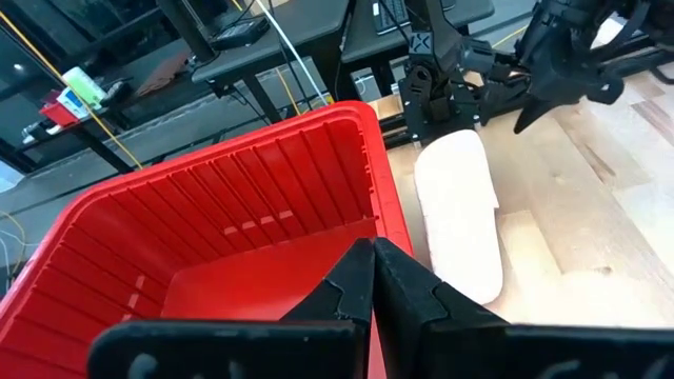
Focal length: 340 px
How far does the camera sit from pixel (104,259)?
Roughly 19.1 inches.

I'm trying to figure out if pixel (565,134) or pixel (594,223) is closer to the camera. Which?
Pixel (594,223).

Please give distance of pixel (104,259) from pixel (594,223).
Roughly 25.8 inches.

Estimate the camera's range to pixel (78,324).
Roughly 16.6 inches.

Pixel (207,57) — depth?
Roughly 39.2 inches.

